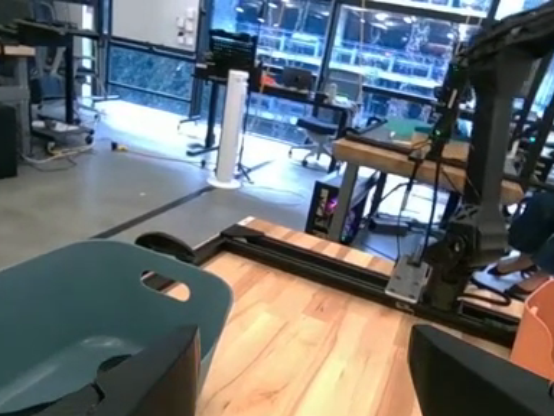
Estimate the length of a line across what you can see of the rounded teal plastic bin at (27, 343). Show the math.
Real span ≈ 12.9 cm
Edges: (8, 268), (42, 401)
Span in the image = sqrt((42 - 8)^2 + (401 - 268)^2) = 137 px
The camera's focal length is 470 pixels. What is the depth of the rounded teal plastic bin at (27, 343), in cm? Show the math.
Depth = focal length * real span / span in the image = 470 * 12.9 / 137 = 44.3 cm
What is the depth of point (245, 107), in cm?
356.8
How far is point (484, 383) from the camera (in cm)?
7.6
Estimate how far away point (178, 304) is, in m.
0.48
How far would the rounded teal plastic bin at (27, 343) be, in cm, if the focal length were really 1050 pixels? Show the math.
Depth = focal length * real span / span in the image = 1050 * 12.9 / 137 = 98.9 cm
